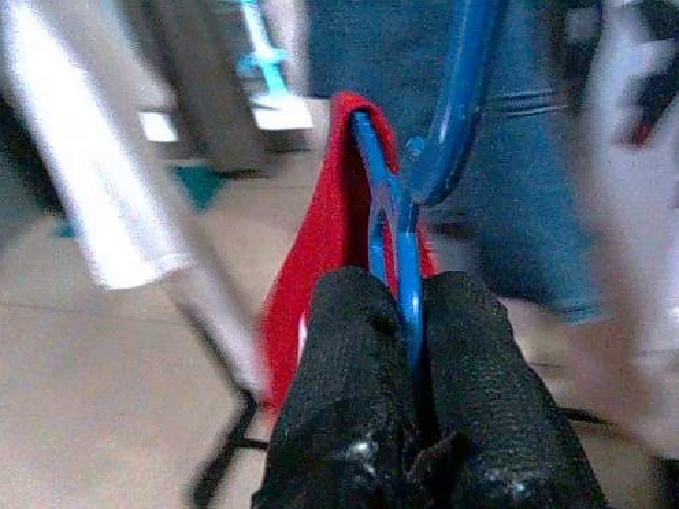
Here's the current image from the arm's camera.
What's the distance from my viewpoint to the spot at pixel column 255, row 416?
about 89.6 centimeters

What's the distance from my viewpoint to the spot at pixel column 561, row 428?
about 6.1 centimeters

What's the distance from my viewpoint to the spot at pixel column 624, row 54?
about 33.1 centimeters

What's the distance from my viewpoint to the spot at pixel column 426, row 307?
about 8.1 centimeters

